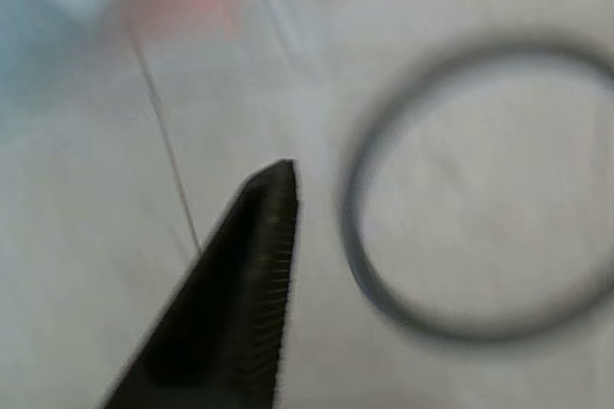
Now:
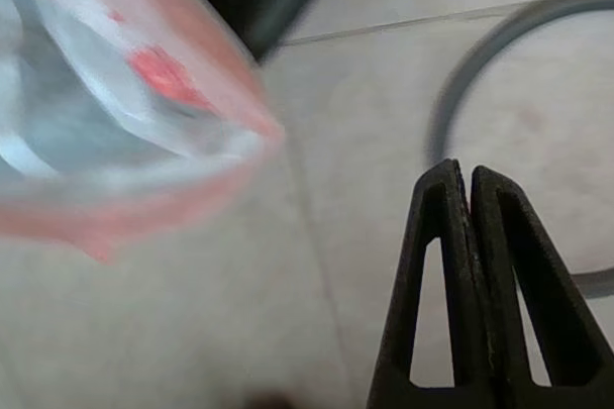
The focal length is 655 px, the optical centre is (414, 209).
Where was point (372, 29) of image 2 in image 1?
[272, 70]
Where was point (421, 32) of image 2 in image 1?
[328, 74]
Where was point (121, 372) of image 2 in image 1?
out of view
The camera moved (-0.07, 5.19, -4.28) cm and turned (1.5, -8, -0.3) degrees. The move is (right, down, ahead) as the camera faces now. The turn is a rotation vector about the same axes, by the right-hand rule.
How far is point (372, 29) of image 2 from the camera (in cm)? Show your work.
Match in image 1: (272, 70)
Lens distortion: small
Without the rotation = (272, 70) rotated by (-1.5, 8, 0.3) degrees = (367, 90)
Parallax in y = 90 - 29 = 61 px
Pixels from centre = 90 - 209 = -119 px
Depth = (focal length * move down - pixels from centre * move ahead) / parallax = (655 * 5.19 - (-119) * (-4.28)) / 61 = (3399.45 - 509.32) / 61 = 2890.13 / 61 = 47.4 cm
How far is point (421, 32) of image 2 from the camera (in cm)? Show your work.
Match in image 1: (328, 74)
Lens distortion: small
Without the rotation = (328, 74) rotated by (-1.5, 8, 0.3) degrees = (421, 93)
Parallax in y = 93 - 32 = 61 px
Pixels from centre = 93 - 209 = -116 px
Depth = (focal length * move down - pixels from centre * move ahead) / parallax = (655 * 5.19 - (-116) * (-4.28)) / 61 = (3399.45 - 496.48) / 61 = 2902.97 / 61 = 47.6 cm
